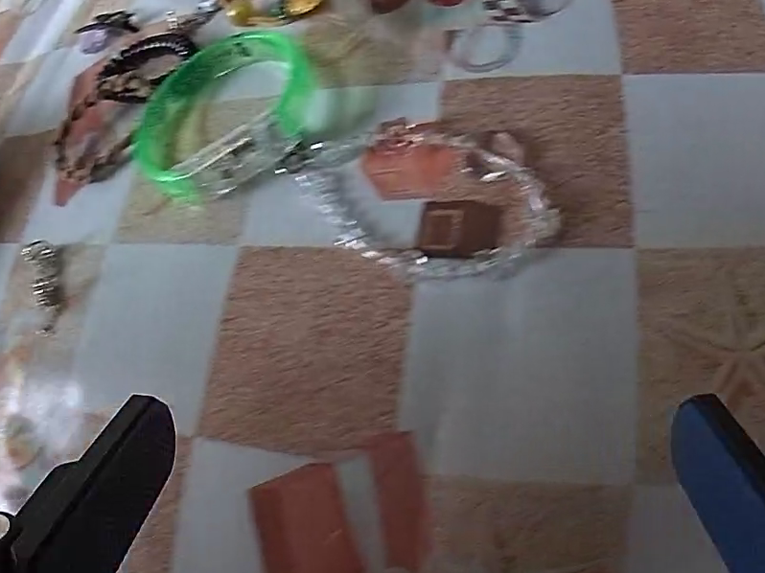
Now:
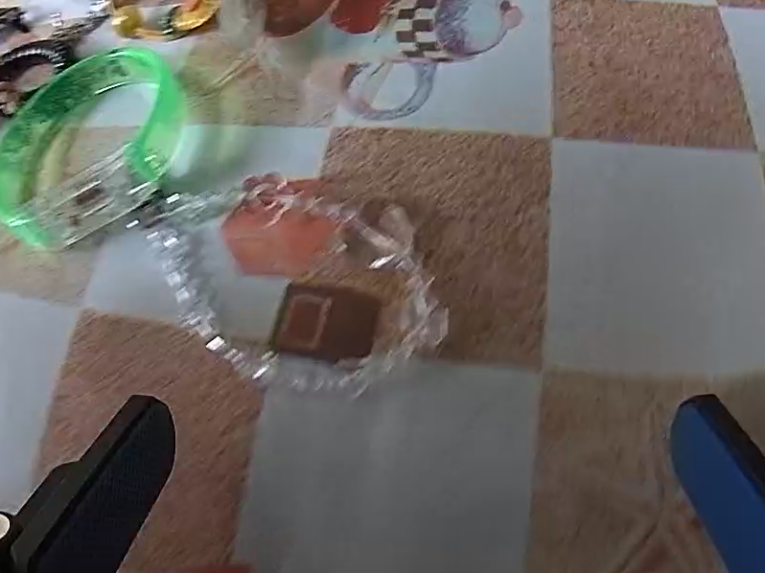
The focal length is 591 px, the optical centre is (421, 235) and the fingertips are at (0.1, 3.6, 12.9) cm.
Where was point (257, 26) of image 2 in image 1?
[363, 6]
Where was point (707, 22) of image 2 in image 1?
out of view
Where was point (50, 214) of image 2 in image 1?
[205, 169]
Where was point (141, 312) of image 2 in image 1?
[296, 241]
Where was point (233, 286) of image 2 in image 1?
[376, 209]
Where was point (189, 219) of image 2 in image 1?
[330, 162]
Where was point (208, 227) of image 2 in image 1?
[349, 166]
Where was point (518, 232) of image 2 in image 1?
[604, 147]
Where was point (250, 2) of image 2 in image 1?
out of view
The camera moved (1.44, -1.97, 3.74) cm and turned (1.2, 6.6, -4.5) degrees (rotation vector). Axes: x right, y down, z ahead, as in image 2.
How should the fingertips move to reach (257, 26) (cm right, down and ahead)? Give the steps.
Same point in image 1: (363, 6)
Lens distortion: too large to triangulate
Depth ~ 18.2 cm
Right of the camera ~ -5.4 cm
Down from the camera ~ -6.9 cm
Offset = (right, down, depth) - fingertips = (-5.4, -6.9, 18.2) - (0.1, 3.6, 12.9) = (-5.5, -10.5, 5.3) cm
Between the fingers? no
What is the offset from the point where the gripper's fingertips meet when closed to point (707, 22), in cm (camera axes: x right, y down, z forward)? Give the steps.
Same point in image 1: out of view, so can't triangulate
Depth ~ 17.9 cm
Right of the camera ~ 10.0 cm
Down from the camera ~ -7.4 cm
Offset = (right, down, depth) - fingertips = (10.0, -7.4, 17.9) - (0.1, 3.6, 12.9) = (9.9, -11.0, 5.0) cm
Between the fingers? no
